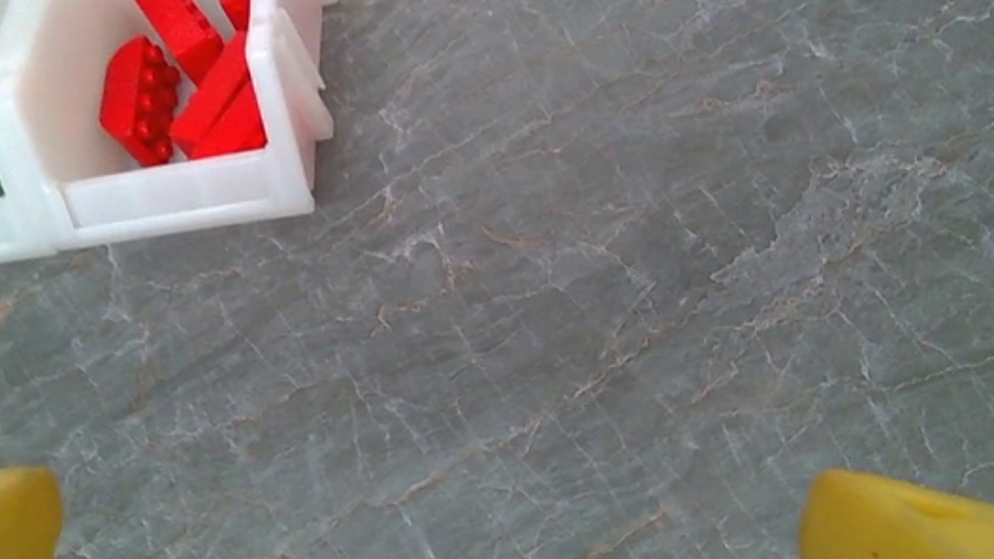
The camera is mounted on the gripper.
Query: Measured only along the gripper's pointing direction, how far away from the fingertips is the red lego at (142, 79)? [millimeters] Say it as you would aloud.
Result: Two hundred seventy-five millimetres.
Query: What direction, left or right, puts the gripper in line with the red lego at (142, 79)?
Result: Left.
